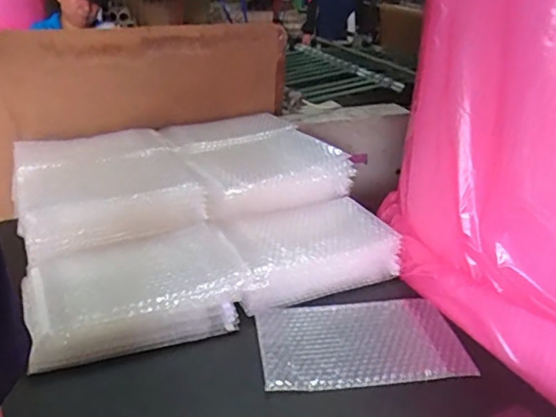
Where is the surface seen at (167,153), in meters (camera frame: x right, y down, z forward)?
(-0.224, -0.111, 1.105)

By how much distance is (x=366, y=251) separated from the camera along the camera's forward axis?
3.131 ft

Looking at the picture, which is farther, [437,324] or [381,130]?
[381,130]

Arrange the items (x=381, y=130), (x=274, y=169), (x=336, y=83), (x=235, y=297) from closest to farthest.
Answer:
(x=235, y=297)
(x=274, y=169)
(x=381, y=130)
(x=336, y=83)

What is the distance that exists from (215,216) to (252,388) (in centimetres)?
36.1

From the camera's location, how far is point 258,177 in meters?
1.018

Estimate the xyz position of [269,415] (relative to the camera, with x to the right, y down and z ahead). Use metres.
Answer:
(-0.011, 0.266, 0.696)

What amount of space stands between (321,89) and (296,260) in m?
1.188

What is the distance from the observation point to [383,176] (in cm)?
145.3

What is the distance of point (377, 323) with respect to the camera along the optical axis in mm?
854

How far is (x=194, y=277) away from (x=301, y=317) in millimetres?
184

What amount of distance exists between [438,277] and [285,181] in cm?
33.1

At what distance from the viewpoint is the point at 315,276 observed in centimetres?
90.7

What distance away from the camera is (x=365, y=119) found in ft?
4.556

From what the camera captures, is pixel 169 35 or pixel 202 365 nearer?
pixel 202 365

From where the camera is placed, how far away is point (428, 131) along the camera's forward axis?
810 millimetres

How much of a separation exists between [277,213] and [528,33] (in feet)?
1.782

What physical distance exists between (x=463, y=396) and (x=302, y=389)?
0.697 ft

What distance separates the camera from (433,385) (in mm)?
739

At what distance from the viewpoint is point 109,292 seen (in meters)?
0.788

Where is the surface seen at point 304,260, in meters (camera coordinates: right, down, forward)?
(0.044, 0.085, 0.886)

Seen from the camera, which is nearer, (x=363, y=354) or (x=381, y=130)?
(x=363, y=354)

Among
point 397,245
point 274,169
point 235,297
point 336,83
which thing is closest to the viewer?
point 235,297
